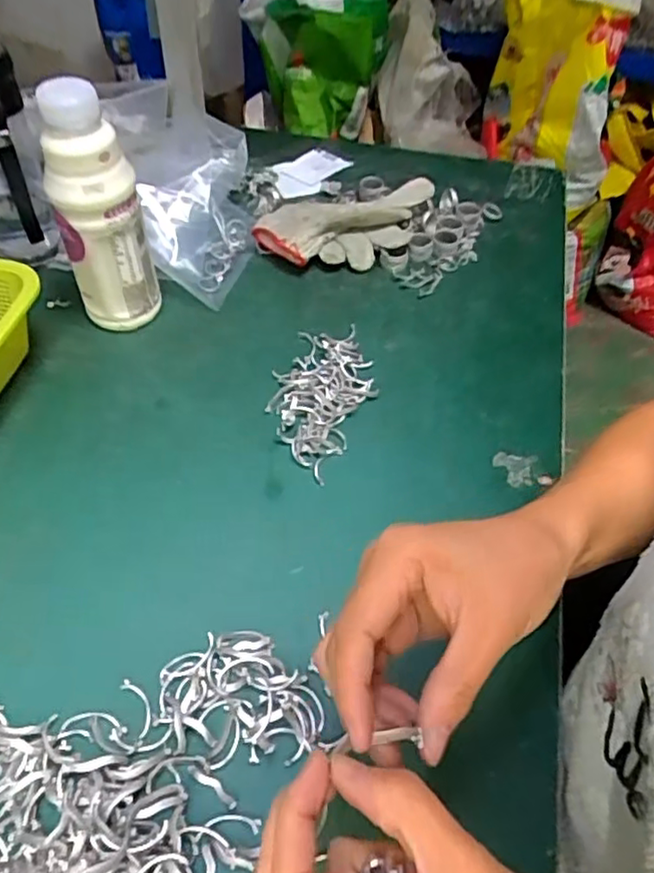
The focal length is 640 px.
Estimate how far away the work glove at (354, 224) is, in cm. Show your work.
Edges: (253, 228), (435, 192)
Physical size ≈ 19.4 cm
Size in the image = √((435 − 253)² + (228 − 192)²) = 186 px
Depth = focal length × physical size ÷ size in the image = 640 × 19.4 ÷ 186 = 66.8 cm
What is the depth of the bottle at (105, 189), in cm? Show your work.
Edges: (54, 77), (139, 328)
Physical size ≈ 21.5 cm
Size in the image = √((139 − 54)² + (328 − 77)²) = 265 px
Depth = focal length × physical size ÷ size in the image = 640 × 21.5 ÷ 265 = 51.9 cm
